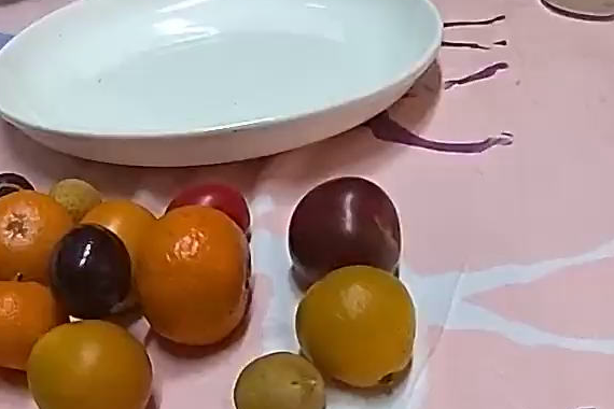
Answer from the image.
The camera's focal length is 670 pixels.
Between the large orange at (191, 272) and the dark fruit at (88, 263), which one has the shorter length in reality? The dark fruit
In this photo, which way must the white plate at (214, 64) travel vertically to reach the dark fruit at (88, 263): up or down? Down
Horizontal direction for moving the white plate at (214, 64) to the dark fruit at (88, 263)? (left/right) Left
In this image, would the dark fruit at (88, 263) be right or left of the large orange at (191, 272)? Left
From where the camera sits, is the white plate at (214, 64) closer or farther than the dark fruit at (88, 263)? Farther
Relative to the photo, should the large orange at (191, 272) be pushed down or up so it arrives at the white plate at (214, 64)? Up
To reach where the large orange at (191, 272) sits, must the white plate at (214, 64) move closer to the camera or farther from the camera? Closer
